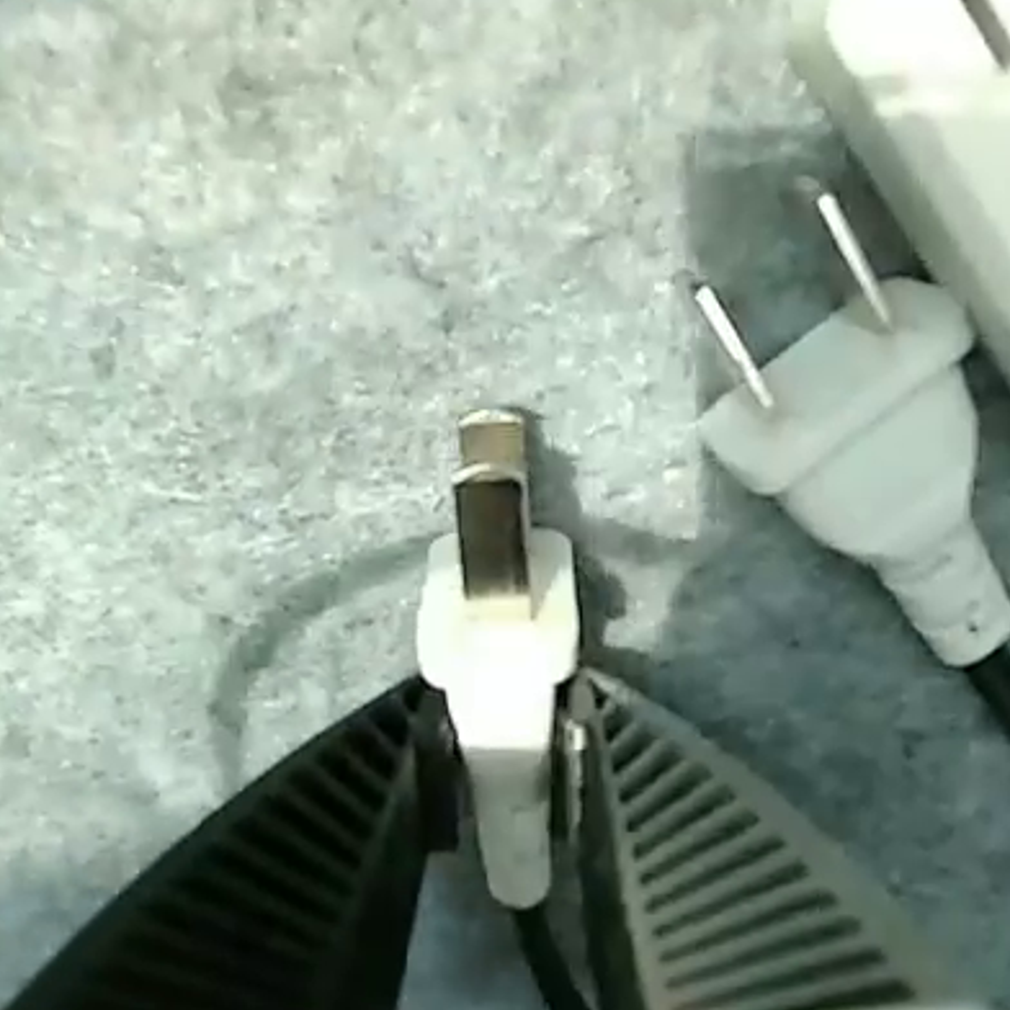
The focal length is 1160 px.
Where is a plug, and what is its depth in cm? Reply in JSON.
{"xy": [498, 622], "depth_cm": 10.7}
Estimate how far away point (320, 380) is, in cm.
10.5
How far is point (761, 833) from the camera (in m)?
0.097
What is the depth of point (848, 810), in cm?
13.0
